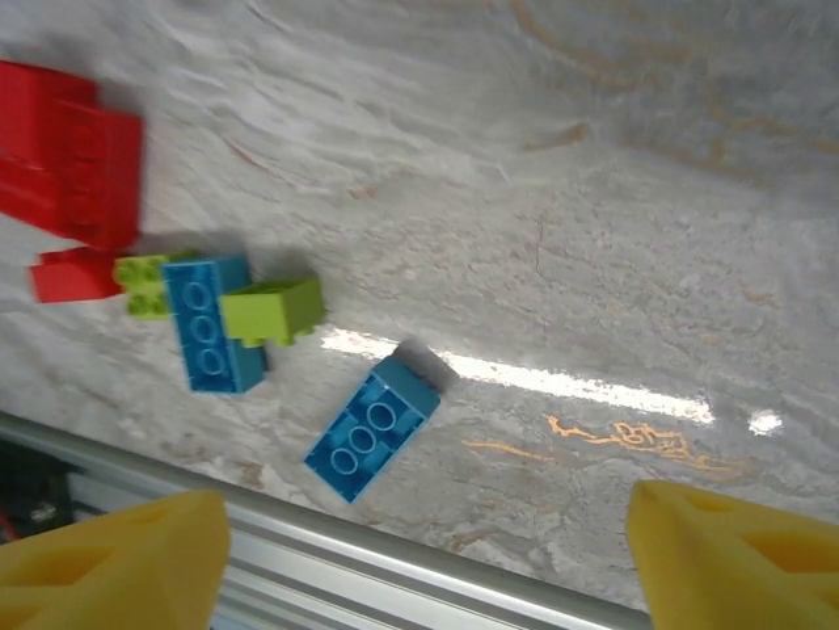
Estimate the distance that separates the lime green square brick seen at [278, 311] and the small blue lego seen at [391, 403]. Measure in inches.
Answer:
2.4 in
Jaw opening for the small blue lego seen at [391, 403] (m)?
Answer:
0.030 m
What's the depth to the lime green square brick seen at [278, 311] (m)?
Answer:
0.209 m
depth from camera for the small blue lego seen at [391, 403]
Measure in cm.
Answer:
21.6 cm
